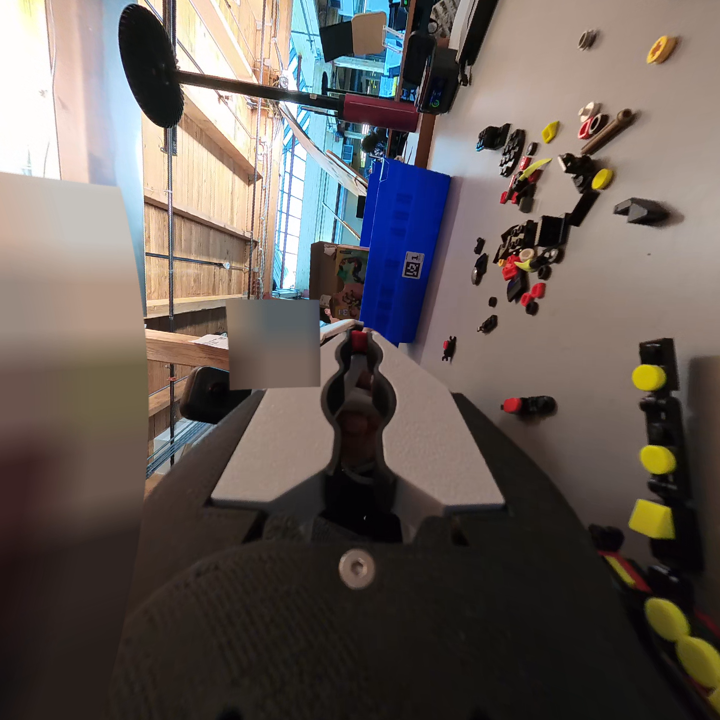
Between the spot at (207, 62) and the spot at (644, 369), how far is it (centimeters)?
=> approx. 628.9 cm
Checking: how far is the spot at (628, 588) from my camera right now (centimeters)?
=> approx. 8.2 cm
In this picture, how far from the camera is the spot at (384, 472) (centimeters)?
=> approx. 7.1 cm
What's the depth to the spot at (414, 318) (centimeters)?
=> approx. 52.4 cm
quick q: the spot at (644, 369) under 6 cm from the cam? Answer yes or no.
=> no
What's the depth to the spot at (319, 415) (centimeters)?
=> approx. 8.5 cm
